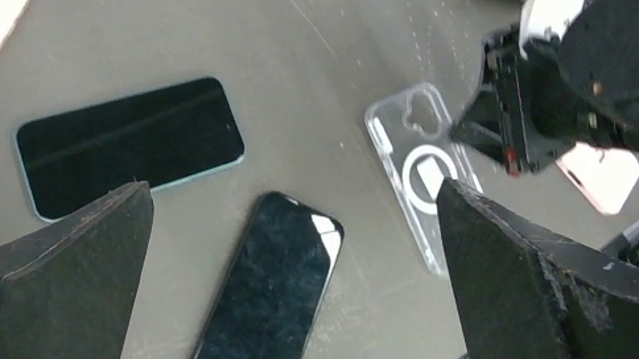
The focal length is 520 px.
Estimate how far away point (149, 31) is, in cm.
39.0
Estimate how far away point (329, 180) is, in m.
0.407
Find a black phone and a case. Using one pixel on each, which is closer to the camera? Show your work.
Black phone: at (167, 136), depth ≈ 36.6 cm
Case: at (407, 126), depth ≈ 44.7 cm
Compare the depths: 36.6 < 44.7
Closer to the camera: black phone
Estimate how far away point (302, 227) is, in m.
0.381
